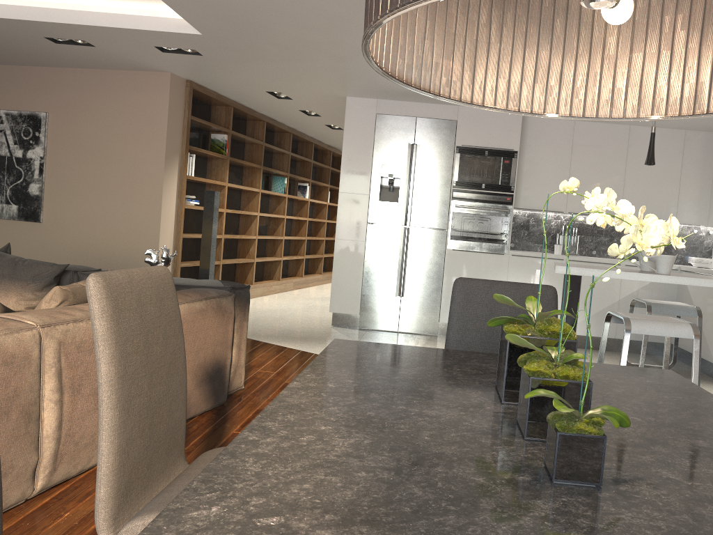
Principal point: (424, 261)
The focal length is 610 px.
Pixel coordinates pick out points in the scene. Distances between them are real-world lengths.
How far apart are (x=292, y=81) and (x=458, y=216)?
7.21ft

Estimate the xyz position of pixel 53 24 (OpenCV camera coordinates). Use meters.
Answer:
(-2.95, -1.89, 4.89)

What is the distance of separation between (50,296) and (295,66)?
3.51 metres

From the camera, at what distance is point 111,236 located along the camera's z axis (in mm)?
6387

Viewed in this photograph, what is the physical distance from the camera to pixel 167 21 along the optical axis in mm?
4795

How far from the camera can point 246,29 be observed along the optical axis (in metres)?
4.57

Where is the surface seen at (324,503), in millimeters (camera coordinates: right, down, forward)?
(-126, 305, 772)

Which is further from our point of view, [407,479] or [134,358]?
[134,358]

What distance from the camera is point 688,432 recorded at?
48.3 inches

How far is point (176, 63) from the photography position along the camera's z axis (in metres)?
5.82

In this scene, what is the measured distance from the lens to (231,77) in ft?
20.3

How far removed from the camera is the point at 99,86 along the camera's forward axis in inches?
250

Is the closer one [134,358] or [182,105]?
[134,358]

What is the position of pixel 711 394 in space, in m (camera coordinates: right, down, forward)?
(0.74, 0.34, 1.58)

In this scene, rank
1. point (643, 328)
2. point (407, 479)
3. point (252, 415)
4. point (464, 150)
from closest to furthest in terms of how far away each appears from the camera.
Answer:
1. point (407, 479)
2. point (643, 328)
3. point (252, 415)
4. point (464, 150)

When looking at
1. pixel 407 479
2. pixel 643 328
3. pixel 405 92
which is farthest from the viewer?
pixel 405 92

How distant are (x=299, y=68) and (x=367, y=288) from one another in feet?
7.87

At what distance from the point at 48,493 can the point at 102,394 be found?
1.43 meters

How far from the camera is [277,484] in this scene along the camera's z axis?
0.82 metres

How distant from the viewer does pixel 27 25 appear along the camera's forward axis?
4.97m

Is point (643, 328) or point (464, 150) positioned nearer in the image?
point (643, 328)

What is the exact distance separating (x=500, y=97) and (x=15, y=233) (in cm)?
697

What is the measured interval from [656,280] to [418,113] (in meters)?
3.98
